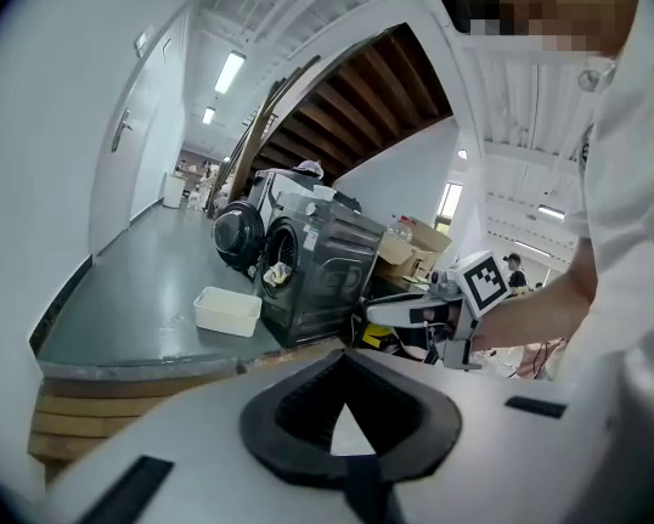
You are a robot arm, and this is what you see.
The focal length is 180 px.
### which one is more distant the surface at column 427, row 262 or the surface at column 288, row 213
The surface at column 427, row 262.

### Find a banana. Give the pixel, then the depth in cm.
No banana visible.

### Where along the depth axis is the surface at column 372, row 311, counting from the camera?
~23.5 centimeters.

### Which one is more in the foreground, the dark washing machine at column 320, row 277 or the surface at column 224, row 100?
The dark washing machine at column 320, row 277.

